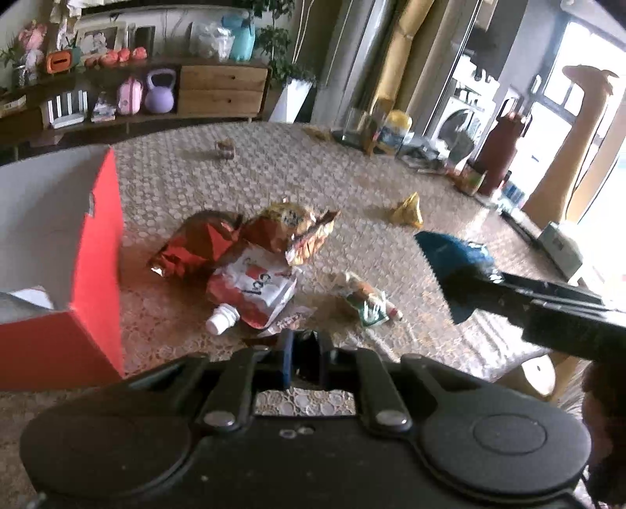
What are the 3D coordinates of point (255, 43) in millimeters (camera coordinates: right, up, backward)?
(-318, 1363, -1380)

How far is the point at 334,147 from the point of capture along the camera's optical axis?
0.626m

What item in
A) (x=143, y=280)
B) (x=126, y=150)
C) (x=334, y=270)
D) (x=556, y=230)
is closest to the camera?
(x=143, y=280)

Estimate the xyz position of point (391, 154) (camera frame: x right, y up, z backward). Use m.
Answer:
(0.216, 0.289, -0.687)

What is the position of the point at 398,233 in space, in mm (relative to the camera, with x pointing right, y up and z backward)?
(144, 53, -445)

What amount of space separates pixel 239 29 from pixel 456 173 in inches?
57.02

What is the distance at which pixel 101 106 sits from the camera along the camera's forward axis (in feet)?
3.733

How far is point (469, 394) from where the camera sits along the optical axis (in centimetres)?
6.5

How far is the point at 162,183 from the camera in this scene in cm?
38.7

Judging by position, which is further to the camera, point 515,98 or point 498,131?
point 515,98

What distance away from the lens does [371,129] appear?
24.70 inches

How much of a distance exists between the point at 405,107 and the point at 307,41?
2.528 ft

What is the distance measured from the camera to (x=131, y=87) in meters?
1.149

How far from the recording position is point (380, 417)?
0.061 meters

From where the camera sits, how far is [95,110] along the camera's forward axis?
1125mm

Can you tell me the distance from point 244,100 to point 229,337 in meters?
1.644

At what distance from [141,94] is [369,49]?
1376mm

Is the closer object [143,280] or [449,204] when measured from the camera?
[143,280]

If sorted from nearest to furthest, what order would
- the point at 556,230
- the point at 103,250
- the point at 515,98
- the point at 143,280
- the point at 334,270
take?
the point at 103,250, the point at 143,280, the point at 334,270, the point at 556,230, the point at 515,98

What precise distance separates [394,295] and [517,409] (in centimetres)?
29.6

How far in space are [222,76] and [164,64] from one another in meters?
0.345

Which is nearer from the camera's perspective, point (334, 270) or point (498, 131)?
point (334, 270)

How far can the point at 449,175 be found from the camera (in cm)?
72.0
